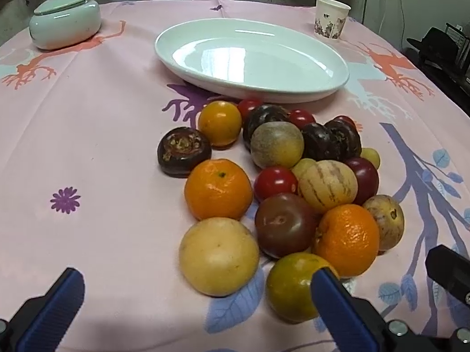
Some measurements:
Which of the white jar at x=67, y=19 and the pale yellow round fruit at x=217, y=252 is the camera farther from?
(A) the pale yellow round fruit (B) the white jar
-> (B)
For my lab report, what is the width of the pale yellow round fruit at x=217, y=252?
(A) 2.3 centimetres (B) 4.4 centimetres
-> (B)
